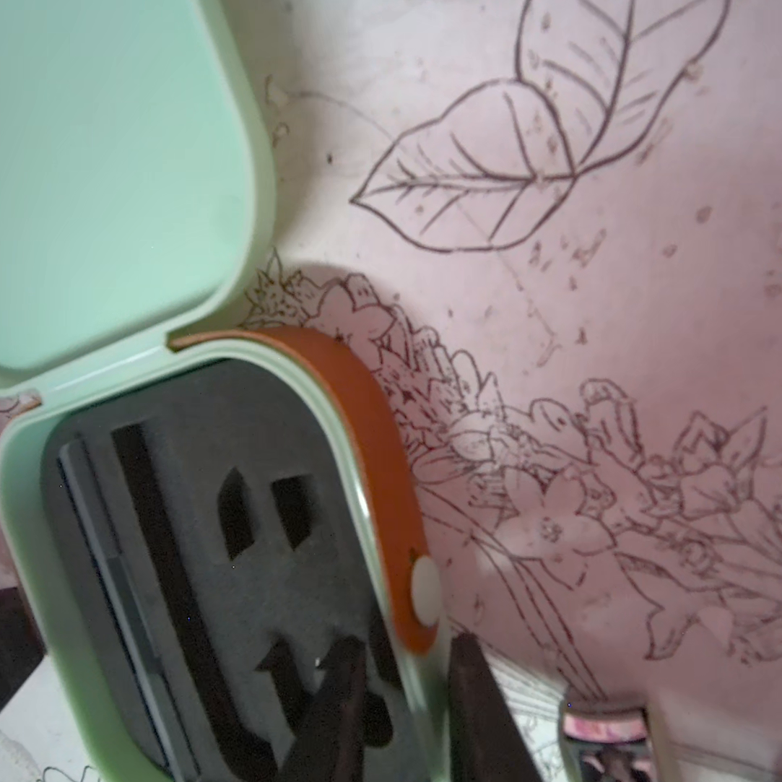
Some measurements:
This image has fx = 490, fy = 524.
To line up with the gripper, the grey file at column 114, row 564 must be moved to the right in this image.
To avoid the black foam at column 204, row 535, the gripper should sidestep right.
